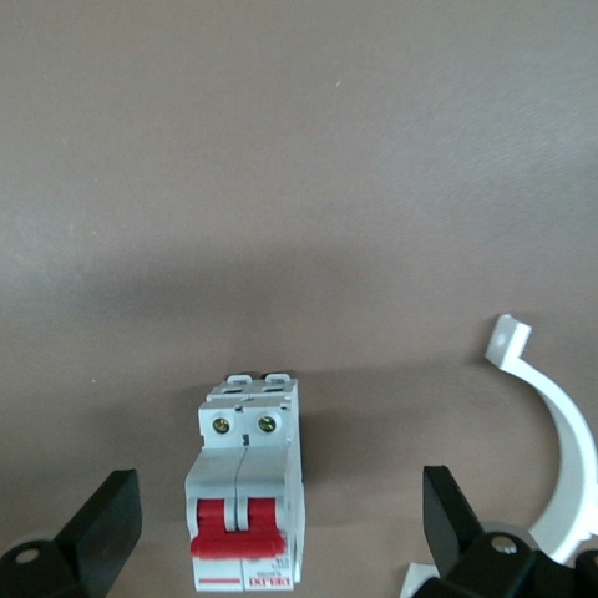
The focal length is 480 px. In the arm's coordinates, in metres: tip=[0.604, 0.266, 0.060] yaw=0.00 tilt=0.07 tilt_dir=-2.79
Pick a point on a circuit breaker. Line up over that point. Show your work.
Circuit breaker: at (242, 498)
Going straight down, the gripper lands at: (282, 470)
Gap right in the picture ≈ -0.013 m
Gap up in the picture ≈ -0.007 m
Picture right, in the arm's axes = (cos(yaw), sin(yaw)) = (cos(0.00), sin(0.00)) = (1.000, 0.000)
Picture up, in the arm's axes = (-sin(yaw), cos(yaw)) = (0.000, 1.000)
Move = gap right · picture right + gap up · picture up = -0.013 · (1.000, 0.000) + (-0.007) · (0.000, 1.000) = (-0.013, -0.007) m
New position = tip + move = (0.604, 0.266) + (-0.013, -0.007) = (0.591, 0.259) m
Length of the move = √((-0.013)² + (-0.007)²) = 0.015 m
Lined up before the move (within 0.02 m)? 0.015 < 0.02, so yes
